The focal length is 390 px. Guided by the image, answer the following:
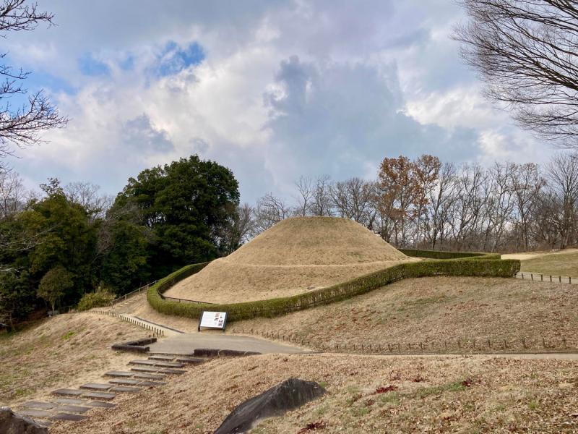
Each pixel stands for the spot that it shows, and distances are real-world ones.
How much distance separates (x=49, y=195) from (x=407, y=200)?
131 ft

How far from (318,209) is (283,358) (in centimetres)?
5032

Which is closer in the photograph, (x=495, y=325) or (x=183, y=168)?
(x=495, y=325)

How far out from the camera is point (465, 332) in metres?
13.7

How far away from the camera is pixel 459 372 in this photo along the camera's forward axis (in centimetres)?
754

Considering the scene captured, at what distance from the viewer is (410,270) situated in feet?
76.1

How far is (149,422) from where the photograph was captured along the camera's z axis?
9.27m

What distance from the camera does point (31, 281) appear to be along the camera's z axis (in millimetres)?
34375

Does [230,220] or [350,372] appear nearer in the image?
[350,372]

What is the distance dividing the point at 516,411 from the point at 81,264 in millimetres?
38371

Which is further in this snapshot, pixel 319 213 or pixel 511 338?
pixel 319 213

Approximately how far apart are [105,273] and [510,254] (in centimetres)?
4279

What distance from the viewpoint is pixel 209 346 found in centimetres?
1759

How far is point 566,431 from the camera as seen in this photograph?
15.0 ft

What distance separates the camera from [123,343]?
1927 cm

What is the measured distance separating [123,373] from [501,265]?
18.5 m

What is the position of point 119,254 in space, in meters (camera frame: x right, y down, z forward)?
(-16.86, 3.77, 38.88)

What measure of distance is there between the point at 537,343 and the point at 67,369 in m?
17.0

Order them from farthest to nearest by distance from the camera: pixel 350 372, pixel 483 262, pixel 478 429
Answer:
pixel 483 262 > pixel 350 372 > pixel 478 429

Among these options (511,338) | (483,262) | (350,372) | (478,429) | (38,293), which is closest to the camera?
(478,429)

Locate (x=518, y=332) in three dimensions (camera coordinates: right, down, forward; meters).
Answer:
(7.39, 3.71, 12.59)

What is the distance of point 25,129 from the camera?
21.5ft

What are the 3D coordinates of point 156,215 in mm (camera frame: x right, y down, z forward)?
(-16588, -136, 48875)
